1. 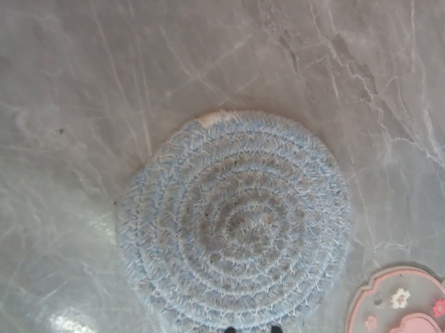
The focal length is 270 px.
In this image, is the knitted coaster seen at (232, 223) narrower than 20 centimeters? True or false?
true
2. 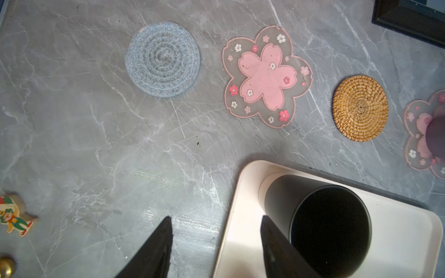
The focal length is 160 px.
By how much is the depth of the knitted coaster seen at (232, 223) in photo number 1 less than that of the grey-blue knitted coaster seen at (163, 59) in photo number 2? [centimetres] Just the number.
10.7
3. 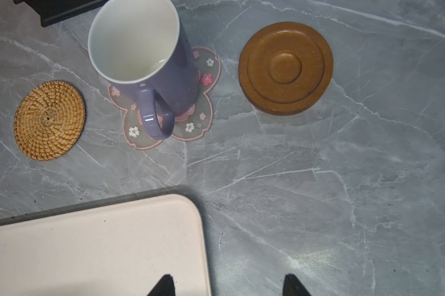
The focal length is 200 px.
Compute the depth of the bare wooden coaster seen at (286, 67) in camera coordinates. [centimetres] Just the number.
24.1
